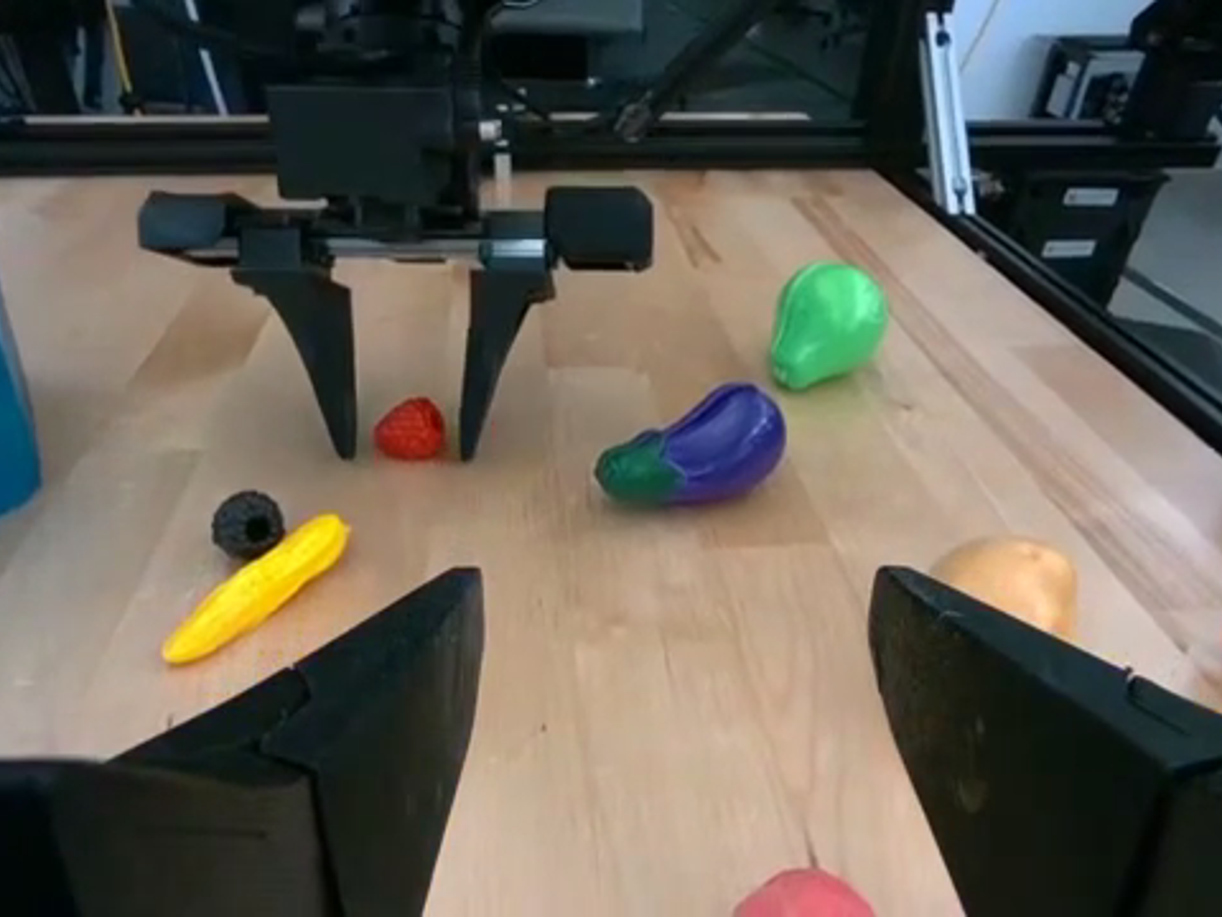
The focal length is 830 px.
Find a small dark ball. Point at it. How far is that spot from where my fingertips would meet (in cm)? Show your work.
Where the fingertips would meet: pixel (667, 611), depth ≈ 11.0 cm
Small dark ball: pixel (245, 526), depth ≈ 26.4 cm
Forward = object depth − fingertip depth = 26.4 − 11.0 = 15.4 cm
Right of the fingertips ≈ -12.1 cm
Down from the fingertips ≈ 0.0 cm
Straight-line distance = √(forward² + right² + down²) = √(15.4² + (-12.1)² + 0.0²) = 19.6 cm
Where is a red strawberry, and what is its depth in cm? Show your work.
Location: (411, 431)
Opposite edges: (375, 429), (444, 429)
Size in pixels = 444 − 375 = 69 px
Physical size ≈ 2.6 cm
Depth = focal length × physical size / size in pixels = 830 × 2.6 / 69 = 31.3 cm
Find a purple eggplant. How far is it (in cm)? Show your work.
Location: (693, 462)
Opposite edges: (623, 500), (781, 412)
Size in pixels = √((781 − 623)² + (500 − 412)²) = 181 px
Physical size ≈ 6.6 cm
Depth = focal length × physical size / size in pixels = 830 × 6.6 / 181 = 30.3 cm
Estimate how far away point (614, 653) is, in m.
0.247
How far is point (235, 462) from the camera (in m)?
0.319
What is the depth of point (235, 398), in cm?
35.7
